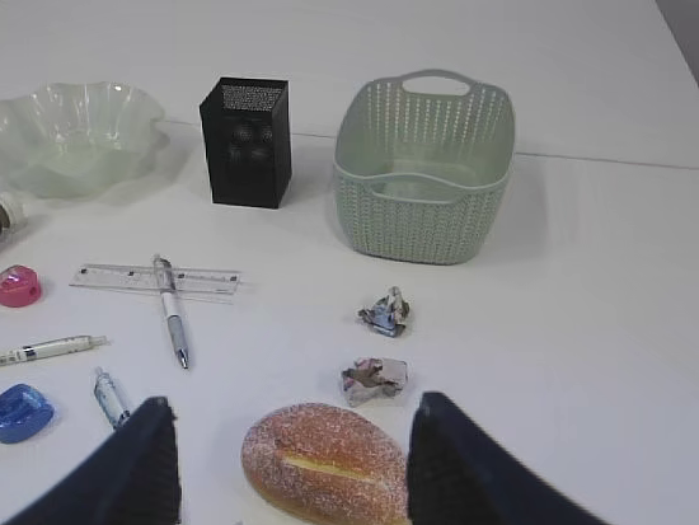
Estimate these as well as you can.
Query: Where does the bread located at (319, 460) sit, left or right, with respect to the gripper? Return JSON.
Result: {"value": "right"}
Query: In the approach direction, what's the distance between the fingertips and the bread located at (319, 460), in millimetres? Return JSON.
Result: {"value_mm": 181}
